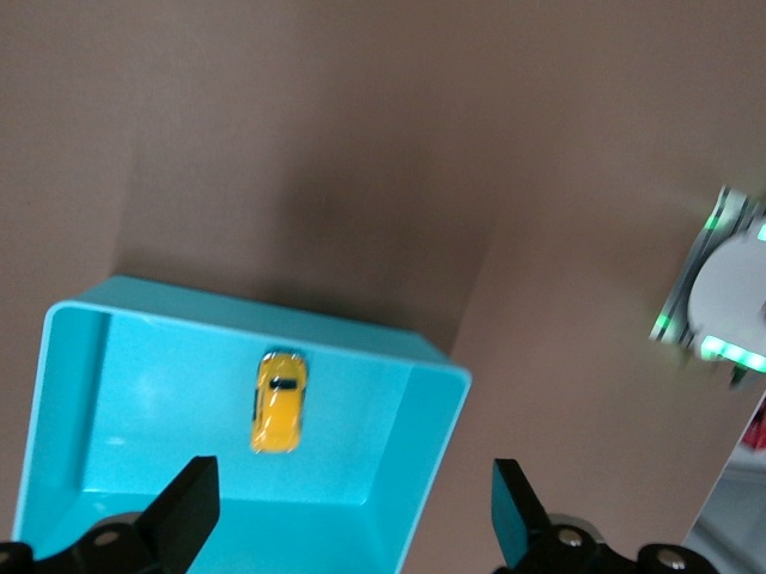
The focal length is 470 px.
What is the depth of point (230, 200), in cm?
39.8
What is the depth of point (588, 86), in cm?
45.9
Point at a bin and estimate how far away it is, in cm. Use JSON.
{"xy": [426, 407], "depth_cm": 45.6}
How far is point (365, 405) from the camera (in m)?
0.496
